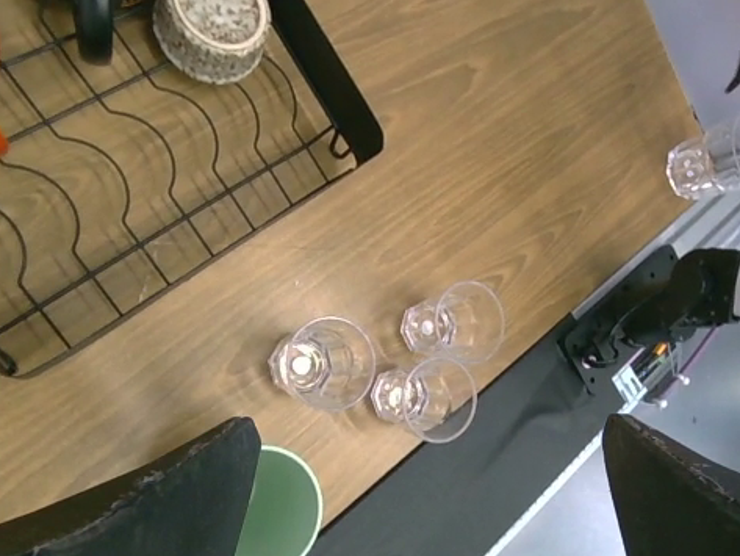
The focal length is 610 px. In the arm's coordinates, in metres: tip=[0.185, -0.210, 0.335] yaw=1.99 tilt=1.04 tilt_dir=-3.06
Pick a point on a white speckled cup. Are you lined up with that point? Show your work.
White speckled cup: pixel (208, 18)
Going straight down, the gripper lands at: (202, 402)
Gap right in the picture ≈ -0.012 m
Gap up in the picture ≈ 0.244 m
Picture right, in the arm's axes = (cos(yaw), sin(yaw)) = (cos(1.99), sin(1.99)) = (-0.407, 0.913)
Picture up, in the arm's axes = (-sin(yaw), cos(yaw)) = (-0.913, -0.407)
Move = gap right * picture right + gap up * picture up = -0.012 * (-0.407, 0.913) + 0.244 * (-0.913, -0.407) = (-0.218, -0.110) m
New position = tip + move = (0.185, -0.210) + (-0.218, -0.110) = (-0.033, -0.320) m
Length of the move = sqrt((-0.218)^2 + (-0.110)^2) = 0.244 m
Lined up (within 0.02 m)? 0.244 >= 0.02, so no
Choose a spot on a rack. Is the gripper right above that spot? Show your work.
Rack: pixel (140, 171)
Going straight down, the gripper lands at: (202, 402)
Gap right in the picture ≈ -0.045 m
Gap up in the picture ≈ 0.156 m
Picture right, in the arm's axes = (cos(yaw), sin(yaw)) = (cos(1.99), sin(1.99)) = (-0.407, 0.913)
Picture up, in the arm's axes = (-sin(yaw), cos(yaw)) = (-0.913, -0.407)
Move = gap right * picture right + gap up * picture up = -0.045 * (-0.407, 0.913) + 0.156 * (-0.913, -0.407) = (-0.124, -0.105) m
New position = tip + move = (0.185, -0.210) + (-0.124, -0.105) = (0.061, -0.315) m
Length of the move = sqrt((-0.124)^2 + (-0.105)^2) = 0.162 m
Lined up (within 0.02 m)? 0.162 >= 0.02, so no
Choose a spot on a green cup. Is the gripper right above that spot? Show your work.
Green cup: pixel (282, 523)
Going straight down, the gripper lands at: (202, 402)
Gap right in the picture ≈ 0.041 m
Gap up in the picture ≈ -0.078 m
Picture right, in the arm's axes = (cos(yaw), sin(yaw)) = (cos(1.99), sin(1.99)) = (-0.407, 0.913)
Picture up, in the arm's axes = (-sin(yaw), cos(yaw)) = (-0.913, -0.407)
Move = gap right * picture right + gap up * picture up = 0.041 * (-0.407, 0.913) + (-0.078) * (-0.913, -0.407) = (0.055, 0.069) m
New position = tip + move = (0.185, -0.210) + (0.055, 0.069) = (0.240, -0.141) m
Length of the move = sqrt(0.055^2 + 0.069^2) = 0.088 m
Lined up (within 0.02 m)? 0.088 >= 0.02, so no
